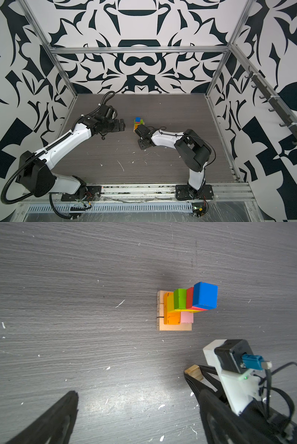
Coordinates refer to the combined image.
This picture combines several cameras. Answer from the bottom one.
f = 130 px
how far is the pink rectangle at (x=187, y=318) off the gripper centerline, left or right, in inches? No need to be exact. 4 inches to the right, more or less.
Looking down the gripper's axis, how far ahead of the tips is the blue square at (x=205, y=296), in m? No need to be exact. About 0.11 metres along the axis.
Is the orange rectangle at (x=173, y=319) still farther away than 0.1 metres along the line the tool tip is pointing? yes
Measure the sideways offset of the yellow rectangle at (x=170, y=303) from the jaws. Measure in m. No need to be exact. Roughly 0.06 metres to the right.
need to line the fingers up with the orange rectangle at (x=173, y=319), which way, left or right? I'd say right.
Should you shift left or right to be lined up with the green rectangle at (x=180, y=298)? Right!
